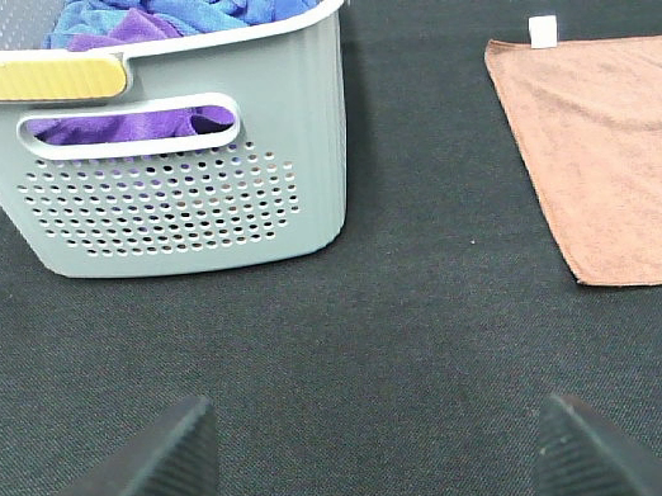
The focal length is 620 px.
How far is the yellow strip beyond where the jaws currently end, along the gripper axis?
A) 38.0 cm B) 14.8 cm C) 23.7 cm
-> C)
need the TCP aimed at the yellow strip, camera frame up or down?
A) up B) down
-> A)
What lateral offset do the fingertips have to make up to be aligned with the yellow strip?
A) 16.3 cm to the right B) 16.3 cm to the left
-> B)
